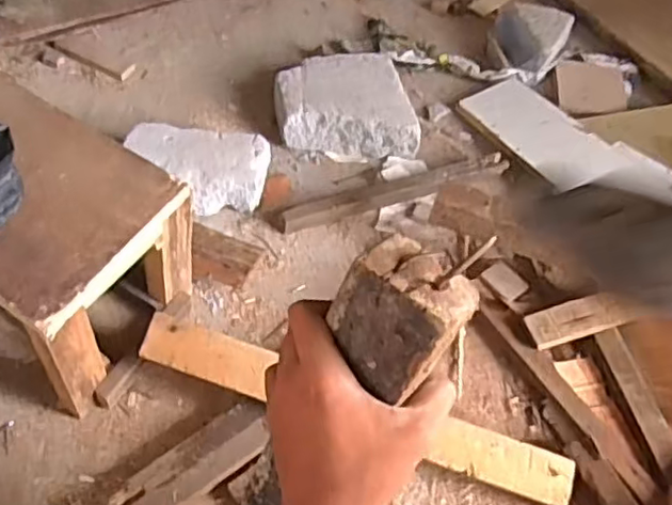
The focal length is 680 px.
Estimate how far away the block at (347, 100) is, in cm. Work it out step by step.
Edge pixels: (274, 107), (414, 108)
True size: about 22.4 cm
Apparent size = sqrt((414 - 274)^2 + (108 - 107)^2) = 140 px
Distance from the camera = focal length * true size / apparent size = 680 * 22.4 / 140 = 108.8 cm
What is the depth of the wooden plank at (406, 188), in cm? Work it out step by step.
Edge pixels: (277, 223), (504, 161)
True size: about 34.7 cm
Apparent size = sqrt((504 - 277)^2 + (223 - 161)^2) = 235 px
Distance from the camera = focal length * true size / apparent size = 680 * 34.7 / 235 = 100.4 cm
